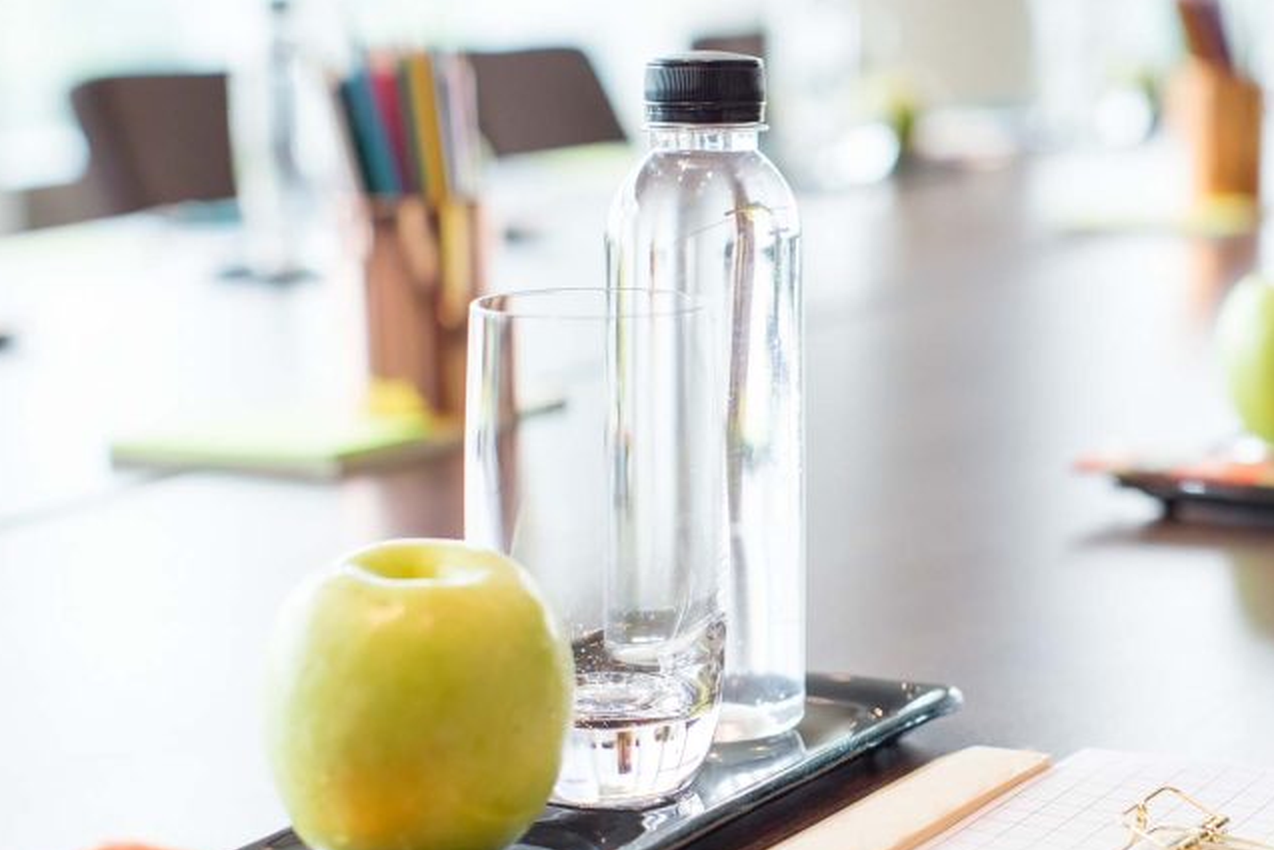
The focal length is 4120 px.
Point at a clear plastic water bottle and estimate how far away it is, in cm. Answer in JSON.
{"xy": [755, 305], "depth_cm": 104.9}
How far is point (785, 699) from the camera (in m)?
1.064
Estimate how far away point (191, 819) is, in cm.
100.0
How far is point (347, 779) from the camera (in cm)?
90.7
